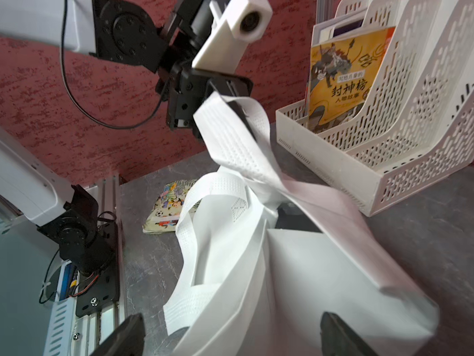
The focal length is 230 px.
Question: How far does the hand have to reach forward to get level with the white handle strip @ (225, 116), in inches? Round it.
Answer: approx. 4 in

